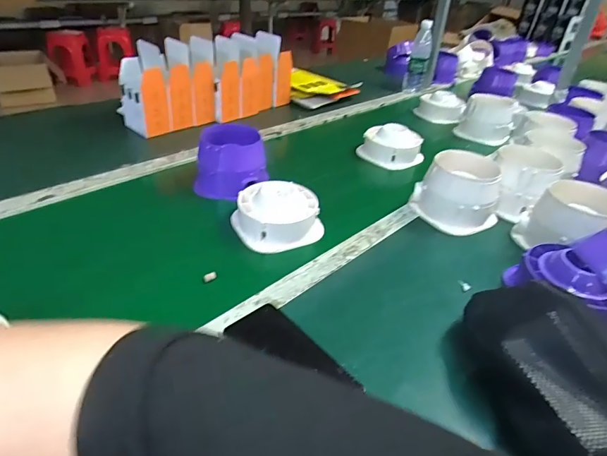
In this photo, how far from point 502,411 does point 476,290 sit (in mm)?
190

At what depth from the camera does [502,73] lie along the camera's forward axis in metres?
1.432

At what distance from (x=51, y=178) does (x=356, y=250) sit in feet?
2.052

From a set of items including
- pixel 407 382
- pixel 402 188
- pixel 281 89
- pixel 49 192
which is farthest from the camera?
pixel 281 89

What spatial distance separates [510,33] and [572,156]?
2035 millimetres

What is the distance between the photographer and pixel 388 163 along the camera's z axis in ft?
2.925

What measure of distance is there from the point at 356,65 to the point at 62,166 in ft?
3.882

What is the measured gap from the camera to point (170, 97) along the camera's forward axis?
2.920 feet

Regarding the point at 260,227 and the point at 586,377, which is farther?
the point at 260,227

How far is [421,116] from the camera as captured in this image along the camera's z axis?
1222 millimetres

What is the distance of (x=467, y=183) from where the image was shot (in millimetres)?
667

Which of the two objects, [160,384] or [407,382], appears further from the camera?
[407,382]

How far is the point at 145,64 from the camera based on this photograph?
0.869 metres

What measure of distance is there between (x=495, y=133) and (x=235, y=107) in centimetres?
68.4

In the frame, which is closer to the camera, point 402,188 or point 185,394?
point 185,394

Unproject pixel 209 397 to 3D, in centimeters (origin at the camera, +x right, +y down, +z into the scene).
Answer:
(-3.6, 6.5, 15.0)

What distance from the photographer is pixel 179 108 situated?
91.5cm

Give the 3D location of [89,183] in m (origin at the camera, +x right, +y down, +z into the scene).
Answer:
(-0.393, -0.081, 0.723)

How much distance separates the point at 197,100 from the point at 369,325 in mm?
685

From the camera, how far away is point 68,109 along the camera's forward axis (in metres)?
0.962

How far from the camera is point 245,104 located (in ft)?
3.403

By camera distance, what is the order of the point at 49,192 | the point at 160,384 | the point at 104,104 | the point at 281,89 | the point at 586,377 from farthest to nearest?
1. the point at 281,89
2. the point at 104,104
3. the point at 49,192
4. the point at 586,377
5. the point at 160,384

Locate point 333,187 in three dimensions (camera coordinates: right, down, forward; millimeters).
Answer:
(72, -96, 933)
